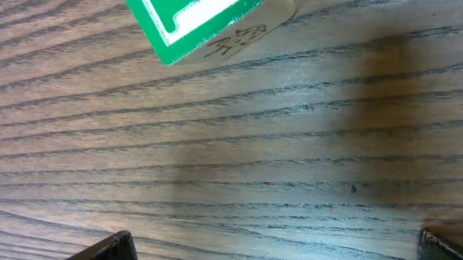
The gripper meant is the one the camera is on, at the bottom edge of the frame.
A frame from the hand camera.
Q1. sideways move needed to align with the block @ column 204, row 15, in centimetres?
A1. For the block @ column 204, row 15: 1.5 centimetres left.

